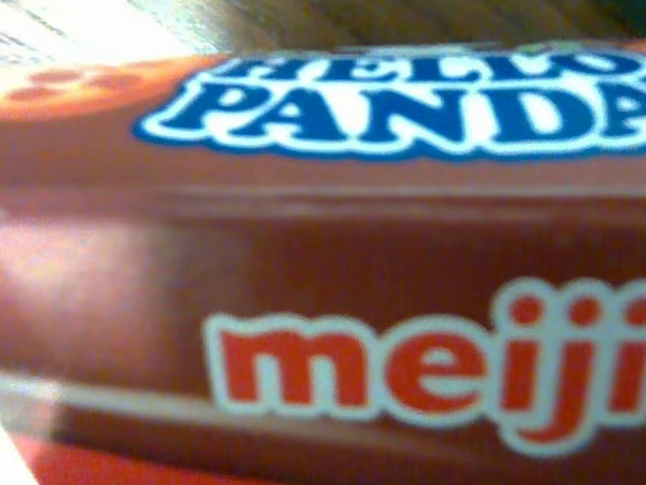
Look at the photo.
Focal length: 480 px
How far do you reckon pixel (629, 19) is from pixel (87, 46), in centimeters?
The vector from pixel (629, 19) to pixel (87, 46) has a length of 8.8 centimeters.
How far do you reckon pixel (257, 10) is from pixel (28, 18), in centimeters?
The vector from pixel (257, 10) to pixel (28, 18) has a length of 3.5 centimeters.
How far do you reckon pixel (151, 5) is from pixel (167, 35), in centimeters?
The vector from pixel (151, 5) to pixel (167, 35) has a length of 0.5 centimeters.
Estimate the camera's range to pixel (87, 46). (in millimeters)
Pixel (87, 46) has a depth from the camera of 80 millimeters.
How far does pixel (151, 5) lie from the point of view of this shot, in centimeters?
The z-distance from the camera to pixel (151, 5) is 7.7 centimeters.
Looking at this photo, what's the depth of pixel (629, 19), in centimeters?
Pixel (629, 19) is at a depth of 7.3 centimeters.
